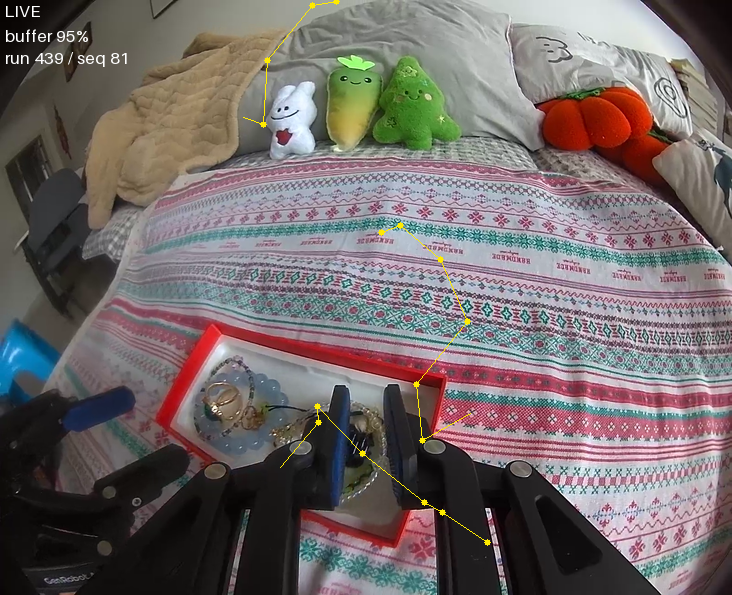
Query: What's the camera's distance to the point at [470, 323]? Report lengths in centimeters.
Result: 21.4 cm
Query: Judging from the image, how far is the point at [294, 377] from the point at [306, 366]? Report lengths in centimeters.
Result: 1.1 cm
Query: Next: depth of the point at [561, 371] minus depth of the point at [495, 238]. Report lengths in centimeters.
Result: -8.9 cm
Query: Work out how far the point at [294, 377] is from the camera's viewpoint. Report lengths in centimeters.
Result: 17.5 cm
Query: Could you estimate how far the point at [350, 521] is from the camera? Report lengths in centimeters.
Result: 11.3 cm
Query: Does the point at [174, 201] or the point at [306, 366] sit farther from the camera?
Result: the point at [174, 201]
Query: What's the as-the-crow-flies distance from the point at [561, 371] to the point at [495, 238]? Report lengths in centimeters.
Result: 15.4 cm
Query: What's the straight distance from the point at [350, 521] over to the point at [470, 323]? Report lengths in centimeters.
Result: 16.6 cm
